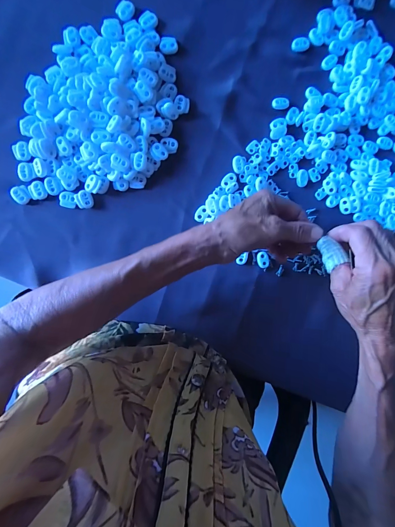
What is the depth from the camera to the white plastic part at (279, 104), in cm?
35.5
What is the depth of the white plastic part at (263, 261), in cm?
36.4
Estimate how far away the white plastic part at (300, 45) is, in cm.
35.3
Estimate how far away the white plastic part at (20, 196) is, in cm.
33.0
